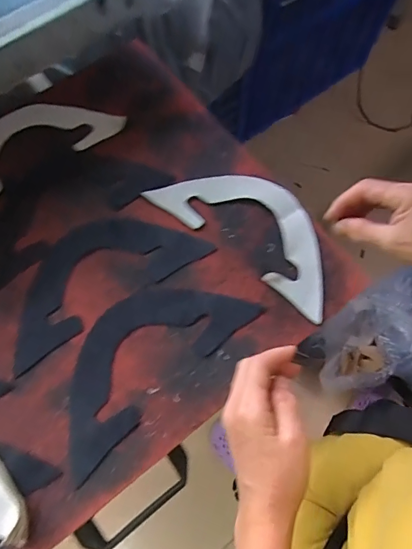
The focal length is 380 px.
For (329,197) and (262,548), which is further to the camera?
(329,197)

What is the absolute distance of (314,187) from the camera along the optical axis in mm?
1465

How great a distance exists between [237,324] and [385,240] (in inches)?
7.26

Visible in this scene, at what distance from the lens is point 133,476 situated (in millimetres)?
406

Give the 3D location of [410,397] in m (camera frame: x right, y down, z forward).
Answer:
(0.611, 0.367, 1.167)

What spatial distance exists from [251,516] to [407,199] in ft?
0.948

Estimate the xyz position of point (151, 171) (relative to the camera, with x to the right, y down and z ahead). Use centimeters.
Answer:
(-7.3, -13.8, 50.9)

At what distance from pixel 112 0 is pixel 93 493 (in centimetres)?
55.8

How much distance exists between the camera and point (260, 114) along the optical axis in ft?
4.047

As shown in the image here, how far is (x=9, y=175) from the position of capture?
50.2cm

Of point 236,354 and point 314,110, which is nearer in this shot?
point 236,354

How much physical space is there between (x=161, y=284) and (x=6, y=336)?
0.619ft

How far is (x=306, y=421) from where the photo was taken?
1134mm

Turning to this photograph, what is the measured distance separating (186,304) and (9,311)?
20.9 centimetres

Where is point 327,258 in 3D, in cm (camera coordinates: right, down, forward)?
(14.9, -2.0, 47.4)

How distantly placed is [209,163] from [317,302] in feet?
0.757

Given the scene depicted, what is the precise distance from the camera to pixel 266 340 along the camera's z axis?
44.7 cm

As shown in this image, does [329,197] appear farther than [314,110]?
Yes

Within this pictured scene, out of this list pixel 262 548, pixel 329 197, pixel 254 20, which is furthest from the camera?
pixel 329 197

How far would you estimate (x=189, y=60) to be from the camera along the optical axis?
847 mm

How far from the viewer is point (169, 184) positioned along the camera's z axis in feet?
1.652

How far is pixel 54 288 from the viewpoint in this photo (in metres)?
0.459

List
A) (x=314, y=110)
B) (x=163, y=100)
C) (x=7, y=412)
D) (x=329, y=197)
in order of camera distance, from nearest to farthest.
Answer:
(x=7, y=412), (x=163, y=100), (x=314, y=110), (x=329, y=197)
